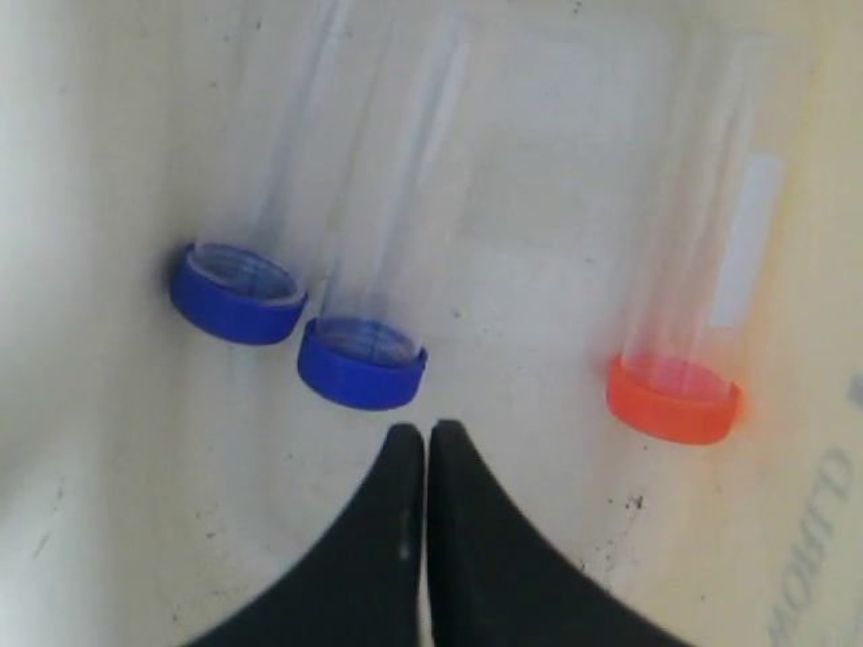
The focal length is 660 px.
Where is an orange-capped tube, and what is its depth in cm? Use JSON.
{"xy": [674, 396], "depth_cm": 17.8}
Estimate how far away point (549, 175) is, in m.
0.182
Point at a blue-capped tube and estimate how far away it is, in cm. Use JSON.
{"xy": [362, 361], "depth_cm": 16.8}
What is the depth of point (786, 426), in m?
0.166
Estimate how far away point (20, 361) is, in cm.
12.2
